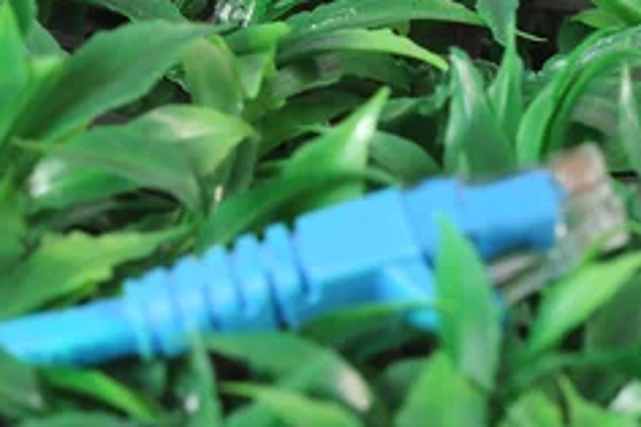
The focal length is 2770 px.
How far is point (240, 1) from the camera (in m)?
0.304
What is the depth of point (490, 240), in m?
0.263
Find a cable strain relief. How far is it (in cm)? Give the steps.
Location: (218, 295)
Edges: (131, 322), (300, 267)
Apparent size = √((300 − 131)² + (322 − 267)²) = 178 px
Physical size ≈ 1.7 cm
Depth = focal length × physical size / apparent size = 2770 × 1.7 / 178 = 26.5 cm
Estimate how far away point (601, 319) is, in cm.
26.6
